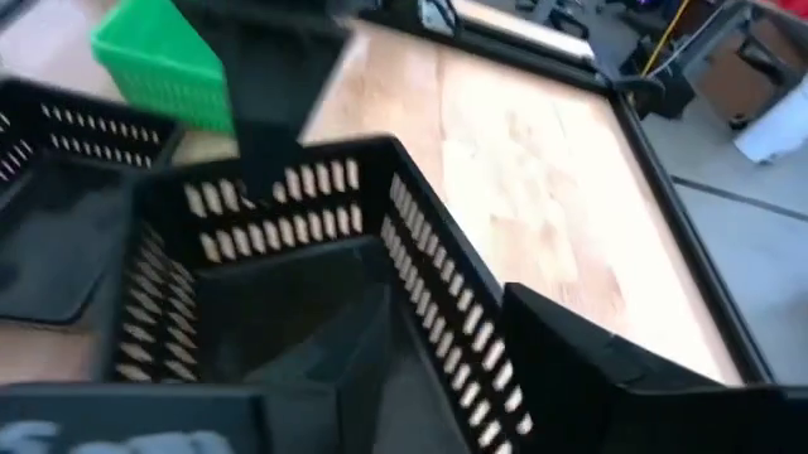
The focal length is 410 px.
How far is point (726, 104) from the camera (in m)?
2.921
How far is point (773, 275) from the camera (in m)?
1.927
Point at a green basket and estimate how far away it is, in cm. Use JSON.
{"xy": [160, 63], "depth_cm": 29.7}
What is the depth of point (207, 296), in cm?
25.5
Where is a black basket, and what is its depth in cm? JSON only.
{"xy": [73, 138], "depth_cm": 29.0}
